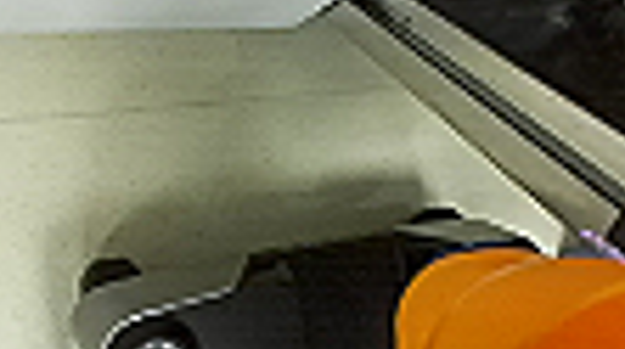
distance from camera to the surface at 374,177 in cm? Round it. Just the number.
99

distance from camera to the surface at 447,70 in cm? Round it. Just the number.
53

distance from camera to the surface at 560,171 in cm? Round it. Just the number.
41

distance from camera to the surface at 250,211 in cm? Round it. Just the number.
88

